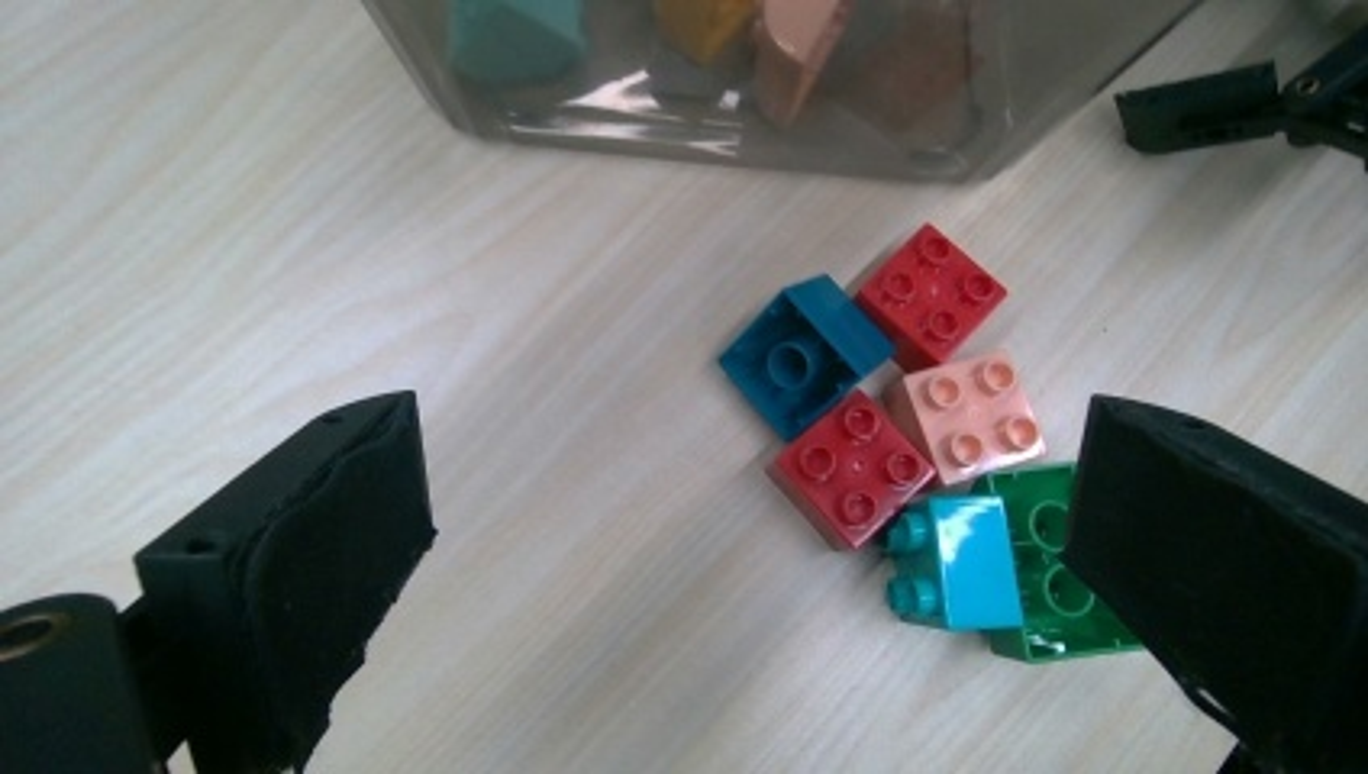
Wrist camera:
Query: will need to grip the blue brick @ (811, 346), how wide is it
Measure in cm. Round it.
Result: 4cm.
